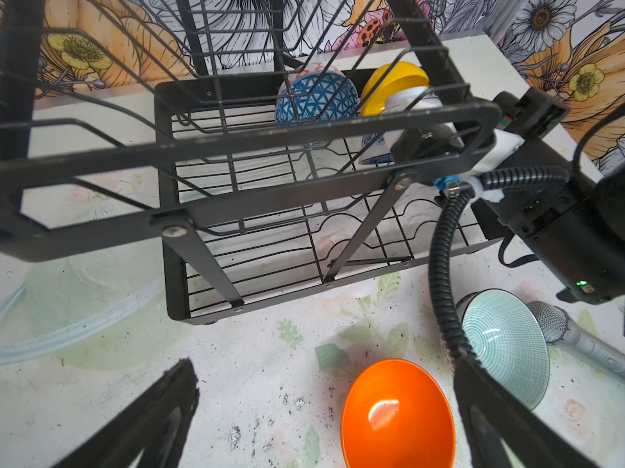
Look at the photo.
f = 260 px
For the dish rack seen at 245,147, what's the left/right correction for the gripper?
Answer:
2.2 centimetres to the left
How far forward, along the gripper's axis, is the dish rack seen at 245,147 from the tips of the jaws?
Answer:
1.6 centimetres
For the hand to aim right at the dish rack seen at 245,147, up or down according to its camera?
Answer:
up
